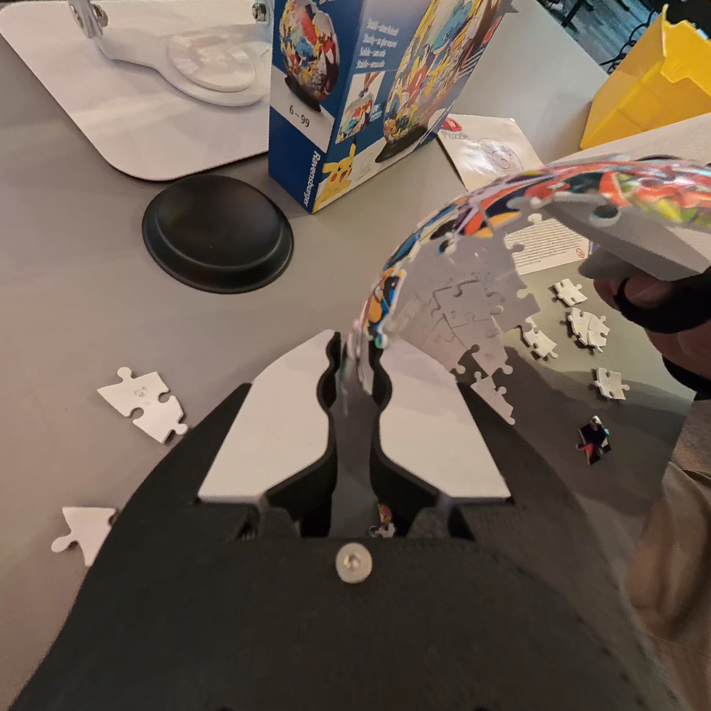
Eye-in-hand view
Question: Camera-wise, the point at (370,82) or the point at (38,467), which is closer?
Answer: The point at (38,467).

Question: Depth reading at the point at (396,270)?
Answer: 10.0 centimetres.

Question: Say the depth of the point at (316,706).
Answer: 3.6 centimetres.

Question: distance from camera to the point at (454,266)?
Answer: 13.7 centimetres.

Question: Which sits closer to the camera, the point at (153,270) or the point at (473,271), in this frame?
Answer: The point at (473,271).

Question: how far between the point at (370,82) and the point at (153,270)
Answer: 16.3 centimetres.

